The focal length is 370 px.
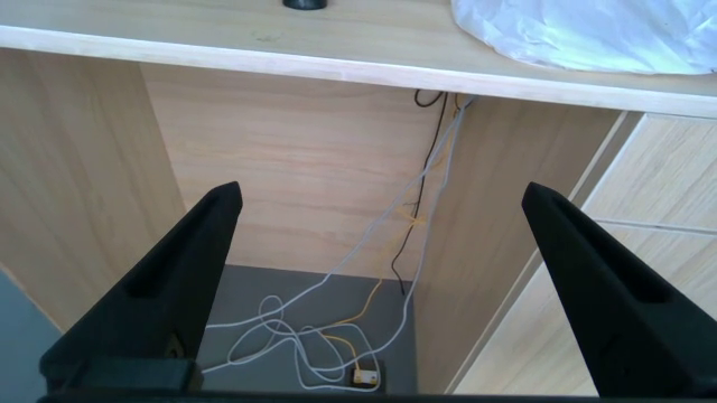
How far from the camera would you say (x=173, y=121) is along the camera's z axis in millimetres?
926

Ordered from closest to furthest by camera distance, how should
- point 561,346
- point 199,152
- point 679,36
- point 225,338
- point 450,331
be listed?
1. point 679,36
2. point 561,346
3. point 450,331
4. point 199,152
5. point 225,338

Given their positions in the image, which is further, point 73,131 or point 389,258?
point 389,258

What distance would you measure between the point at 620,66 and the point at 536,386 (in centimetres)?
65.1

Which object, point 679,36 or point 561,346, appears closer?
point 679,36

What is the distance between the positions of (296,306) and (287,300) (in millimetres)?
36

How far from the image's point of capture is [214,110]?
90.2 cm

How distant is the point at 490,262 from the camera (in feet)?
2.063

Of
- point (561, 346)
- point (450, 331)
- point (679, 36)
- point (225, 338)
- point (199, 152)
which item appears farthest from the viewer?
point (225, 338)

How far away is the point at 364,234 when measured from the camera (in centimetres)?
117.2

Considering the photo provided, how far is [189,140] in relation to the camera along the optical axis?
3.166 feet

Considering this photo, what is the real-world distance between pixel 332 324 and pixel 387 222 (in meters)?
0.380

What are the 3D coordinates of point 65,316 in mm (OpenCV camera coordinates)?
(-579, 221, 722)

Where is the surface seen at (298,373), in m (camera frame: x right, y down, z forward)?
(-0.183, 0.500, 1.093)

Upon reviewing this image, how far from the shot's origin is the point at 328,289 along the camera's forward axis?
4.188 ft

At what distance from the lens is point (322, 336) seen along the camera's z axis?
1167mm

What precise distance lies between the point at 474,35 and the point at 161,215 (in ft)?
3.076

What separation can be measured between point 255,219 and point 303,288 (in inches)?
11.58

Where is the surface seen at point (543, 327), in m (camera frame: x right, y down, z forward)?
(0.281, 0.189, 0.568)

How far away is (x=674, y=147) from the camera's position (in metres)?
0.336

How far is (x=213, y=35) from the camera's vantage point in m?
0.321

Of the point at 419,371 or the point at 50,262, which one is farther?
the point at 419,371

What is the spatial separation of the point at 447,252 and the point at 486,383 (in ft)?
0.955
